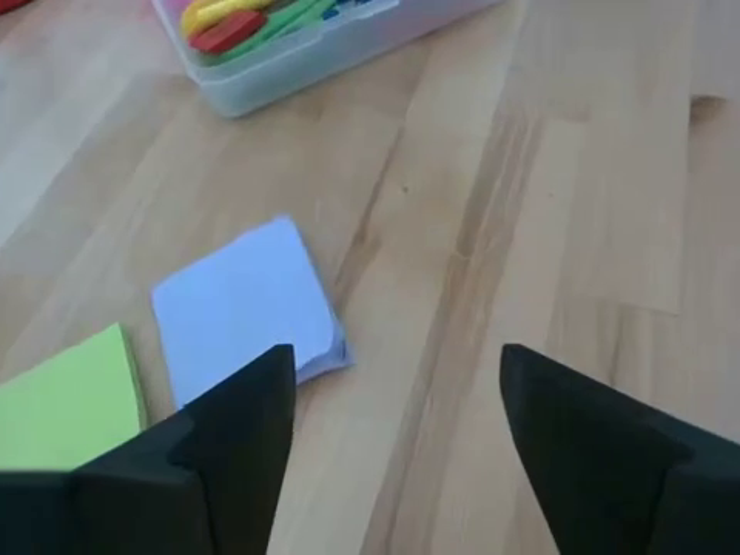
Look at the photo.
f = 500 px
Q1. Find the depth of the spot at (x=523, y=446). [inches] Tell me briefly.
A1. Somewhere near 3.8 inches.

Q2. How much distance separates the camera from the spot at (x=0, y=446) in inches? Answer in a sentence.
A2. I'd say 7.5 inches.

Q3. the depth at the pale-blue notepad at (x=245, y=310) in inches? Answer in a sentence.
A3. Its depth is about 8.3 inches.

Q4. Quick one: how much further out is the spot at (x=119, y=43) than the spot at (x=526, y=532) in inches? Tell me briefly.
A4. Roughly 7.1 inches farther from the camera.

